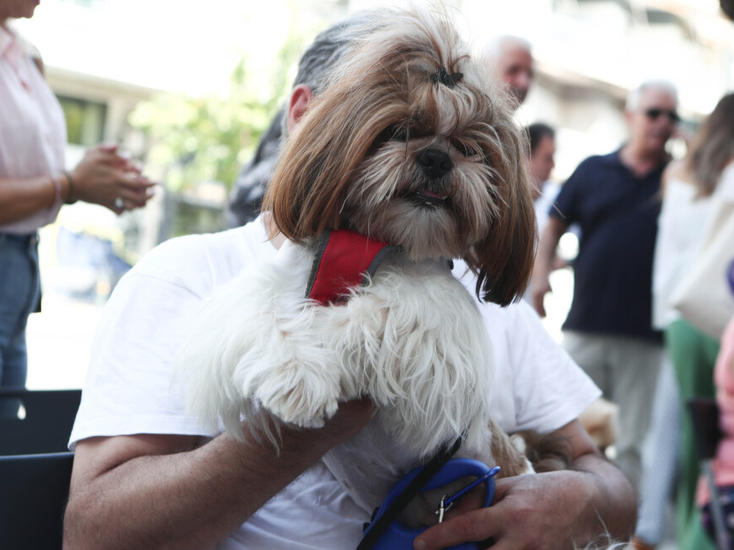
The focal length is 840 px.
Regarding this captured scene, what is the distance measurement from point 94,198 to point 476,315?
1647 millimetres

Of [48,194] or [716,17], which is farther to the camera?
[716,17]

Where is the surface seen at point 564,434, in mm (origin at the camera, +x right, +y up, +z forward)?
(513, -414, 2145)

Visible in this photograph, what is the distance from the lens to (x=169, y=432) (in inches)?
66.3

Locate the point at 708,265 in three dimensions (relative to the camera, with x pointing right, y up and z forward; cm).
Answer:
(185, 5, 445)

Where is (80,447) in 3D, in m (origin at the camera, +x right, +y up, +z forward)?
(-0.57, -0.35, 1.71)

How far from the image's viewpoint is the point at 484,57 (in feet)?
5.70

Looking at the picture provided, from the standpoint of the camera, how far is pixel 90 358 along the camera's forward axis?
5.88 feet

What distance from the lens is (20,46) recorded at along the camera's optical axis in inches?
110

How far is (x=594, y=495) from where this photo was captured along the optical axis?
6.33ft

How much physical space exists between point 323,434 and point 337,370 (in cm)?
14

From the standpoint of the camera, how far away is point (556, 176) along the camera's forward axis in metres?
25.5

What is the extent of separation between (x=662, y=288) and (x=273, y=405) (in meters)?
4.00

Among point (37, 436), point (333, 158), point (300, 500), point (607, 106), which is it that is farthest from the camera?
point (607, 106)

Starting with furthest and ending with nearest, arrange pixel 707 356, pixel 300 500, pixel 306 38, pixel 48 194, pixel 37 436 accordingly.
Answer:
pixel 306 38 → pixel 707 356 → pixel 48 194 → pixel 37 436 → pixel 300 500

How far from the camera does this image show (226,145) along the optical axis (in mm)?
17382

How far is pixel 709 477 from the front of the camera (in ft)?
10.6

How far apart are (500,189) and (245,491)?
73cm

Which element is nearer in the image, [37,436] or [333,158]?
[333,158]

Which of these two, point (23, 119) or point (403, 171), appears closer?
point (403, 171)

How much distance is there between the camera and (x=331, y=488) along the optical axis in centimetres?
175

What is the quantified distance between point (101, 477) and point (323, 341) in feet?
1.86

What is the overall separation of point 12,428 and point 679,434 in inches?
166
